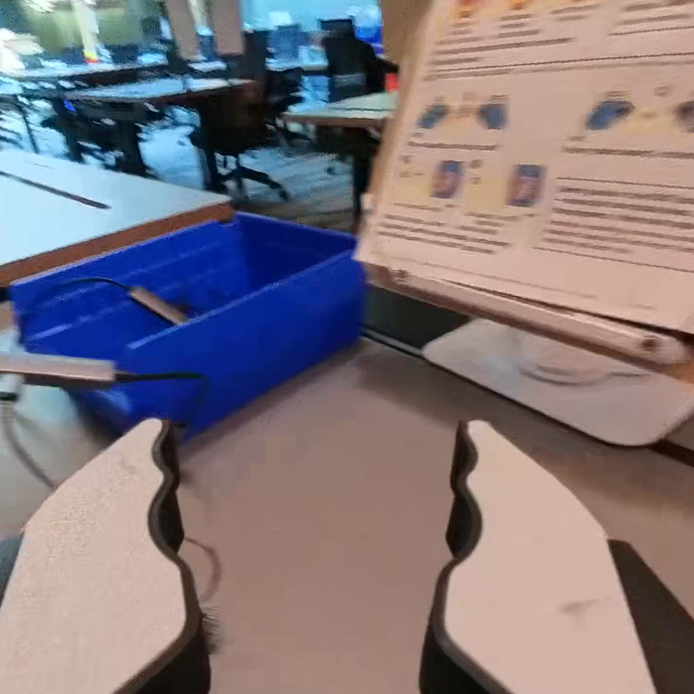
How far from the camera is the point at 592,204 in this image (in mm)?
385

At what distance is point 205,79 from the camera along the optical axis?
363.4cm

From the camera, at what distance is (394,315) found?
64.5 cm

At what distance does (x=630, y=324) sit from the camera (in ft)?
1.171

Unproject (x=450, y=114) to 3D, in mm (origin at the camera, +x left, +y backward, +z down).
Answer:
(-77, -461, -171)

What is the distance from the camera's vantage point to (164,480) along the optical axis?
3.82 inches

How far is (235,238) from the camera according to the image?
0.673 meters

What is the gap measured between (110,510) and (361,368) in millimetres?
456

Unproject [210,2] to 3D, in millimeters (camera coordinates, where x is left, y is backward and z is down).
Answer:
(697, -2970, -1637)

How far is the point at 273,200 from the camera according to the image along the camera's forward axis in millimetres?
4274

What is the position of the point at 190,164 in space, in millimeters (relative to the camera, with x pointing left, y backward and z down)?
(1499, -5317, -1625)

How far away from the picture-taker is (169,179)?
485.0cm

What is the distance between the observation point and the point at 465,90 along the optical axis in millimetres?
455
